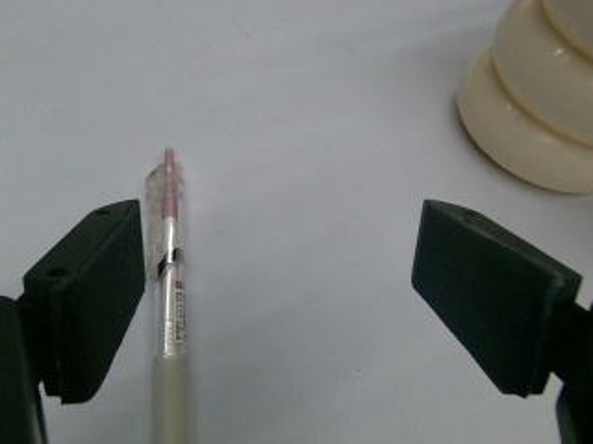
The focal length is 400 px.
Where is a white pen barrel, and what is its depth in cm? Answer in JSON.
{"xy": [171, 365], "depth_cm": 14.1}
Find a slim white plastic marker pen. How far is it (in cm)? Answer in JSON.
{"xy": [165, 184], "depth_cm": 17.8}
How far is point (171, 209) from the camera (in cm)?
17.1
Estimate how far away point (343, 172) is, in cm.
20.2
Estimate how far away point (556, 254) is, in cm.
19.1
